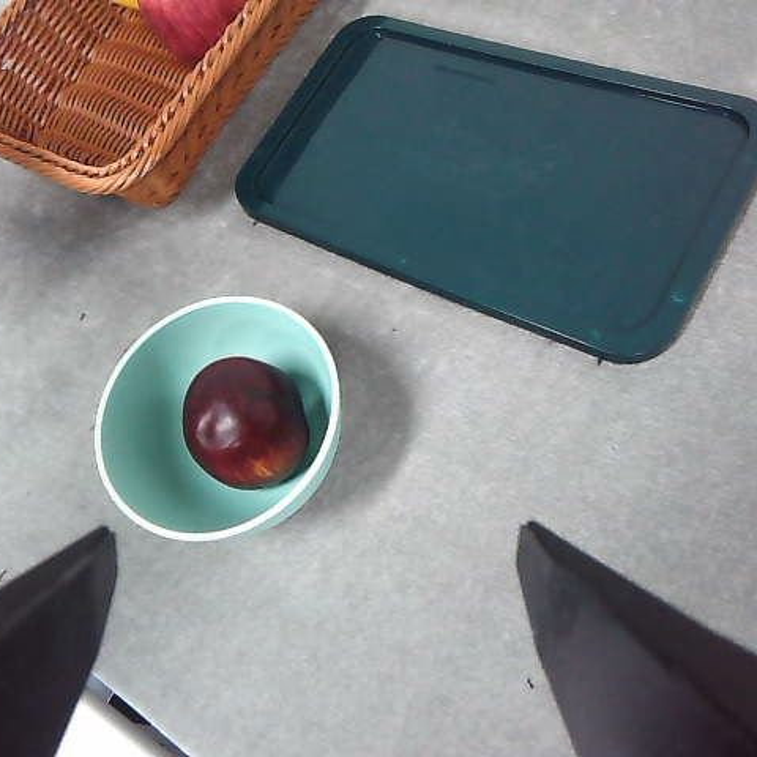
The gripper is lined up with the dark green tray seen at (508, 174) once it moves 106 millimetres right and 34 millimetres up.
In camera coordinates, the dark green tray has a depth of 396 millimetres.
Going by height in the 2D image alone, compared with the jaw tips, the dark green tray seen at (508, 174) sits higher.
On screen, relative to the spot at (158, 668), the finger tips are higher.
